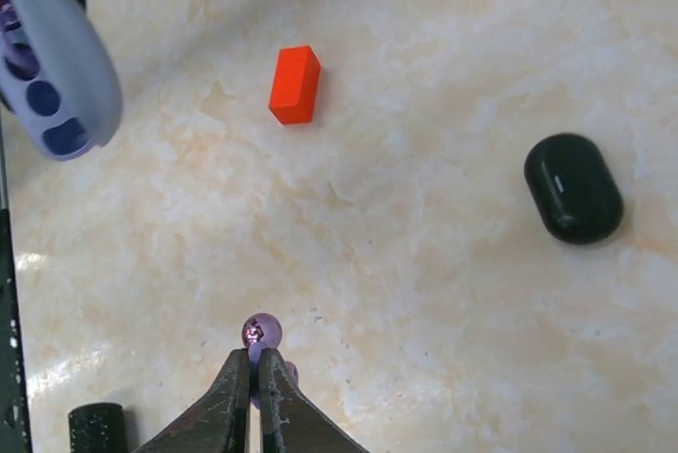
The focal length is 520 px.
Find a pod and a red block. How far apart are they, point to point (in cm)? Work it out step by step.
Pod: pixel (573, 188), depth ≈ 27.9 cm
Red block: pixel (295, 84), depth ≈ 37.2 cm
Gap in the image plane ≈ 17.4 cm
Depth gap = 37.2 - 27.9 = 9.3 cm
Total distance = √(gap in the image plane² + depth gap²) = √(17.4² + 9.3²) = 19.7 cm
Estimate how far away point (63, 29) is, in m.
0.17
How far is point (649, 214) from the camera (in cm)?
28.0
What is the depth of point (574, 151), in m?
0.28
